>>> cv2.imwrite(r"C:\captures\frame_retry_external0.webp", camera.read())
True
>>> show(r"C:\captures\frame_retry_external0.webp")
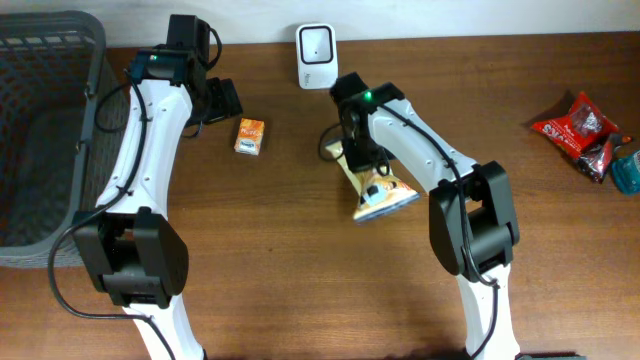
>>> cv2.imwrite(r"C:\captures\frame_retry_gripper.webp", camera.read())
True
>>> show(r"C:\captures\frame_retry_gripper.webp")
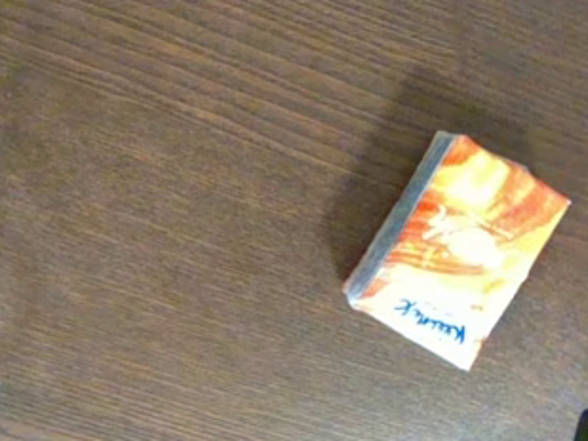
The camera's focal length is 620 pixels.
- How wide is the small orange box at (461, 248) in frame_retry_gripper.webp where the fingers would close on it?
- 5.3 centimeters.
